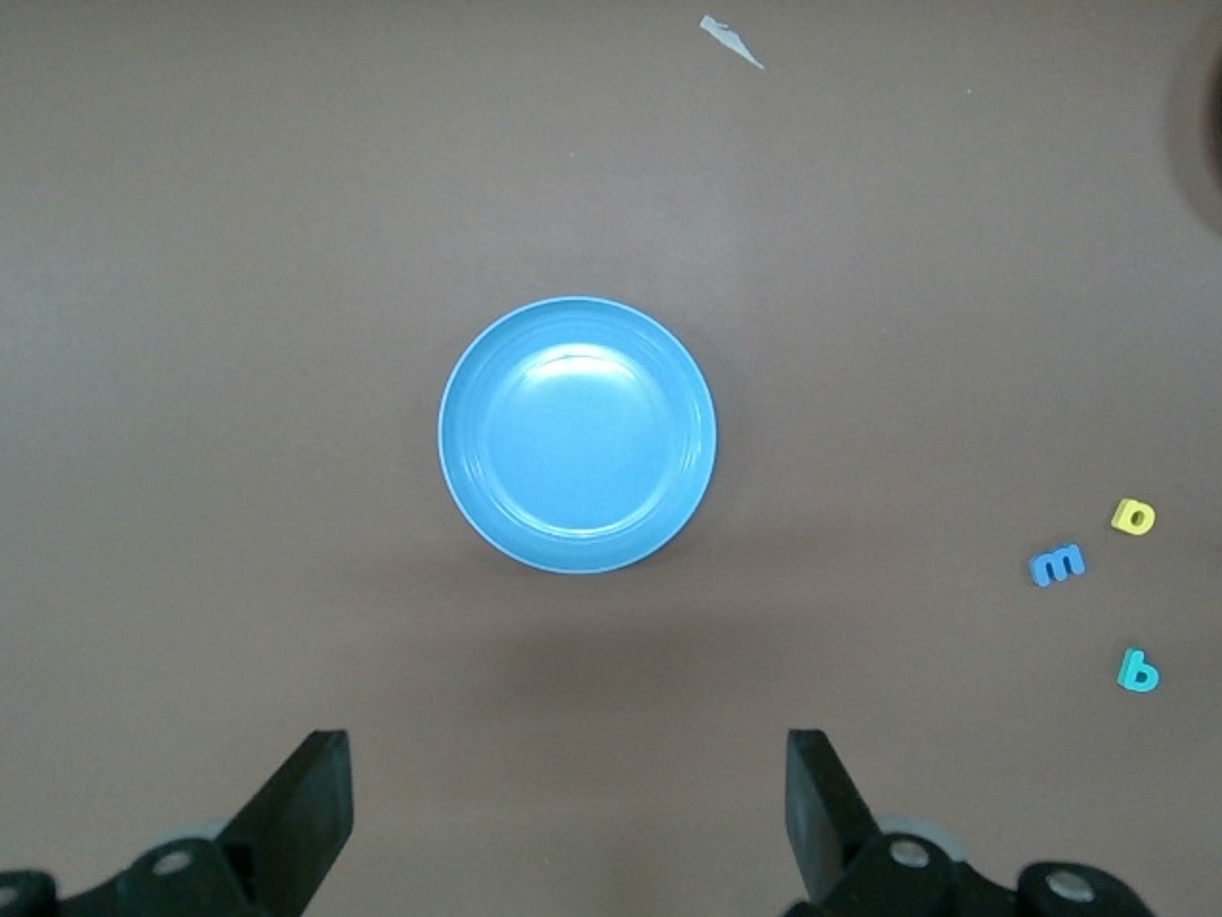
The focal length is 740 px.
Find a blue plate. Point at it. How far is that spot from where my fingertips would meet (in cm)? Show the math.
Where the fingertips would meet: pixel (570, 746), depth ≈ 16.4 cm
Blue plate: pixel (579, 425), depth ≈ 54.5 cm
Ahead = object depth - fingertip depth = 54.5 - 16.4 = 38.1 cm
Right of the fingertips ≈ -1.7 cm
Down from the fingertips ≈ -9.3 cm
Straight-line distance = sqrt(ahead^2 + right^2 + down^2) = sqrt(38.1^2 + (-1.7)^2 + (-9.3)^2) = 39.3 cm
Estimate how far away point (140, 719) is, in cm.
57.5
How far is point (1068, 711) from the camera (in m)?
0.57
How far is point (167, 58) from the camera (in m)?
0.52
